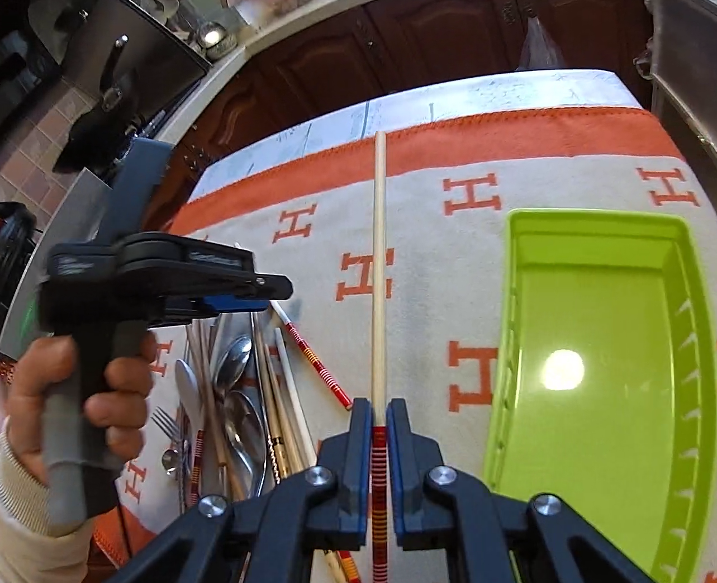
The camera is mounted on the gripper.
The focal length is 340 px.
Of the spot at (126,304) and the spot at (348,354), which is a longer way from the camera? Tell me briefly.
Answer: I think the spot at (348,354).
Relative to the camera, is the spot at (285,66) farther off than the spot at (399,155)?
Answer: Yes.
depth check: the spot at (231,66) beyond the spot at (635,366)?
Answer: Yes.
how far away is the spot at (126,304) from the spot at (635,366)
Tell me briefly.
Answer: 28.6 cm
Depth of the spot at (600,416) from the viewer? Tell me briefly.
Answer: Somewhere near 14.1 cm.
